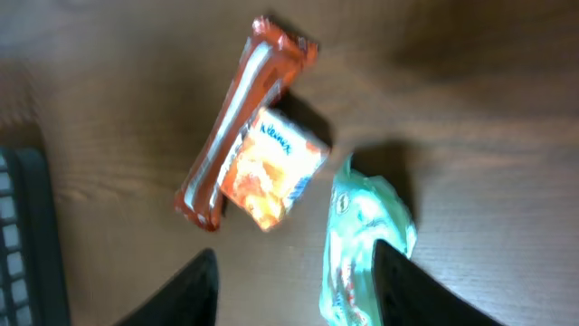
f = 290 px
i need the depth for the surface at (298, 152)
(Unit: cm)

18.4 centimeters.

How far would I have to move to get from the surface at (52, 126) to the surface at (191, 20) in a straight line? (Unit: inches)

10.9 inches.

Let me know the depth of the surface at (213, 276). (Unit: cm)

9.3 centimeters.

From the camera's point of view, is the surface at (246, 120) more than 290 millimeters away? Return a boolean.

False

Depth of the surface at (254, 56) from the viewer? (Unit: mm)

206 millimeters.

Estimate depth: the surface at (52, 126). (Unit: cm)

39.1 centimeters.

